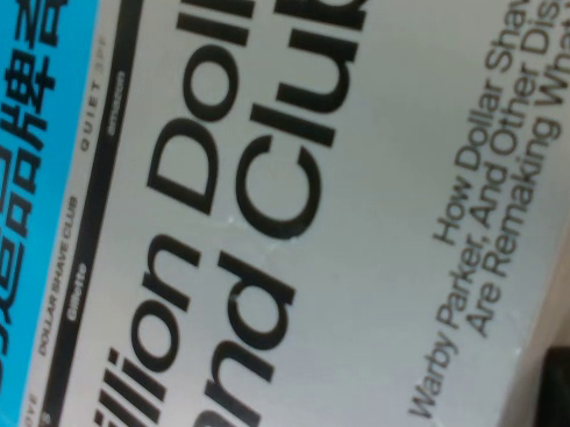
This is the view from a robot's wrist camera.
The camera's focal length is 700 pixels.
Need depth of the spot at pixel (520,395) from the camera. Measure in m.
0.107 meters
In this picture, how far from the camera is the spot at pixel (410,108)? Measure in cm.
11.1 centimeters
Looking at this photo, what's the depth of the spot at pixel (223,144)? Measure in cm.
13.4 centimeters
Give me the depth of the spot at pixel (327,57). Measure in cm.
12.0 centimeters
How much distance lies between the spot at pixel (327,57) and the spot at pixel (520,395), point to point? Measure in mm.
63 millimeters
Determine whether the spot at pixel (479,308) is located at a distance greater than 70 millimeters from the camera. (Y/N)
Y
